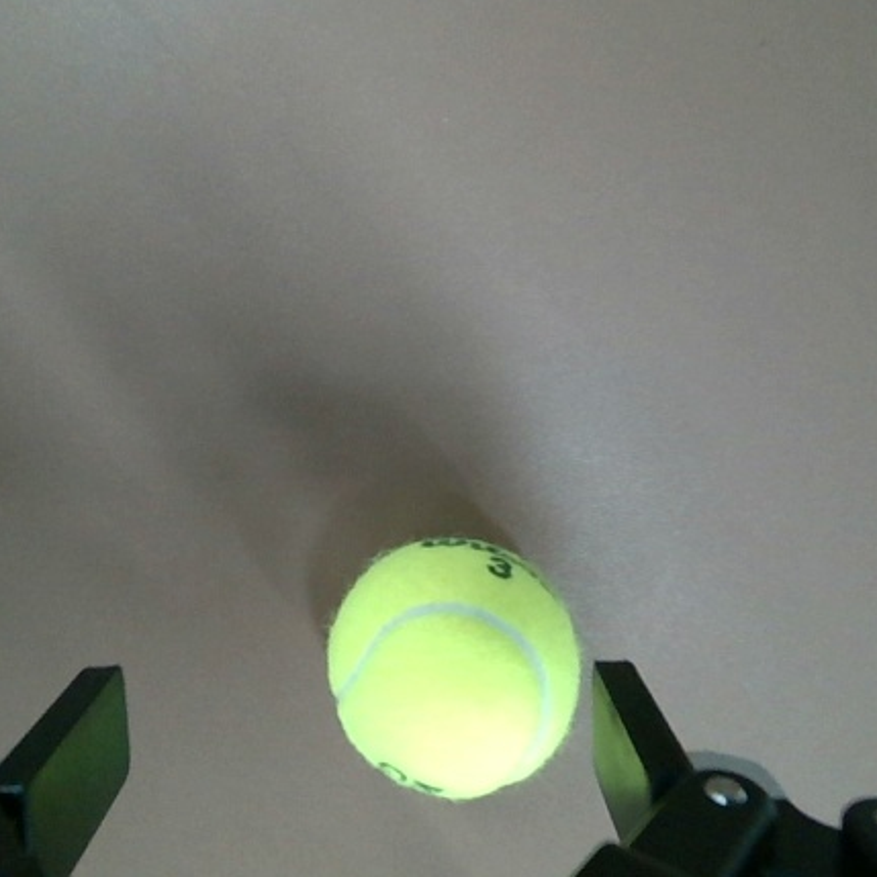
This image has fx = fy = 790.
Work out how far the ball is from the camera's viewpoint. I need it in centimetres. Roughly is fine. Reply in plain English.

I'd estimate 18 cm.

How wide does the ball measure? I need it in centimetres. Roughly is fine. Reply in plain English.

It's about 6 cm across.

